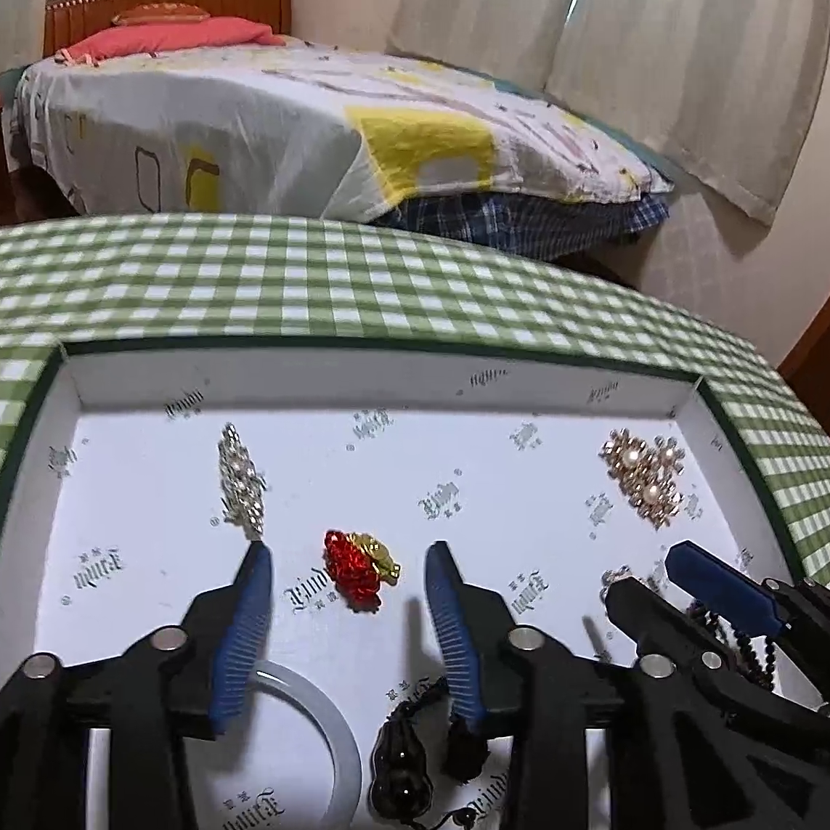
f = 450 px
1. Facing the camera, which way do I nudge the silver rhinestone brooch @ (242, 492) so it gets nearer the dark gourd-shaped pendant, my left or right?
left
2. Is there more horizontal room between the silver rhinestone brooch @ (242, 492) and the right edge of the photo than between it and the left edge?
yes
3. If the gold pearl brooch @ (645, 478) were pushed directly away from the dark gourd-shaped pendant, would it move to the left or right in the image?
right
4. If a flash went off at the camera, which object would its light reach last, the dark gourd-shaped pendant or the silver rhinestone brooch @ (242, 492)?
the silver rhinestone brooch
